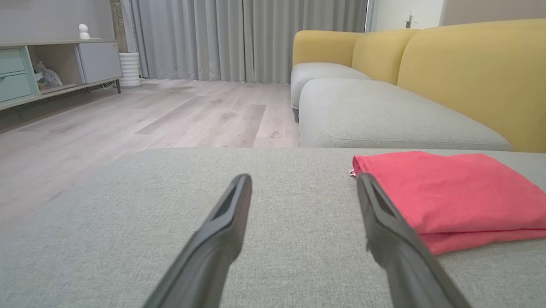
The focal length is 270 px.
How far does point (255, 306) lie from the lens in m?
0.200

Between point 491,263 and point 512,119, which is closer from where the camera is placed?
point 491,263

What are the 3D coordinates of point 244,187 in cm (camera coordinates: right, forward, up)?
(-1.0, 9.5, -1.2)

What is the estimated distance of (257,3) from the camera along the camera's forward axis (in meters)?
3.392

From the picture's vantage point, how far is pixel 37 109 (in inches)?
85.93

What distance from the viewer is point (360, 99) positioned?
3.157 ft

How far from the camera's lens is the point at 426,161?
0.310m

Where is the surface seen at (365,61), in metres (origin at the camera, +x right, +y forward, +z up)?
(0.784, 2.224, 0.785)

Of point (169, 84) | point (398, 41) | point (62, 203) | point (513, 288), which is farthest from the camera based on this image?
point (169, 84)

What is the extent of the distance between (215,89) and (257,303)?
10.291ft

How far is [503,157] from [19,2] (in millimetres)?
2973

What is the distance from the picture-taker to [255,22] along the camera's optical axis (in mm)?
3471

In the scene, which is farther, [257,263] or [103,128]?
[103,128]

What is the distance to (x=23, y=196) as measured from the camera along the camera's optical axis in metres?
1.047

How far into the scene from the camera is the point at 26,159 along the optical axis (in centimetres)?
134.2

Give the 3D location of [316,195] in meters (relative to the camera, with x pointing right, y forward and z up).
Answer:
(0.053, 0.325, -0.051)

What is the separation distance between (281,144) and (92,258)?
130.8cm

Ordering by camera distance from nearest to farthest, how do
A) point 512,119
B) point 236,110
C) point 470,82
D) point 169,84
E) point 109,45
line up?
point 512,119
point 470,82
point 236,110
point 109,45
point 169,84

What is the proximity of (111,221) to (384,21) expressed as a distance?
3.093 metres

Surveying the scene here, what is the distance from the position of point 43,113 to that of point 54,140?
2.358ft

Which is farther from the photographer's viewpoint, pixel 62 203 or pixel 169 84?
pixel 169 84

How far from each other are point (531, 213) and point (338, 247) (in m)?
0.200

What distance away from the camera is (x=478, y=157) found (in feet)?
1.057
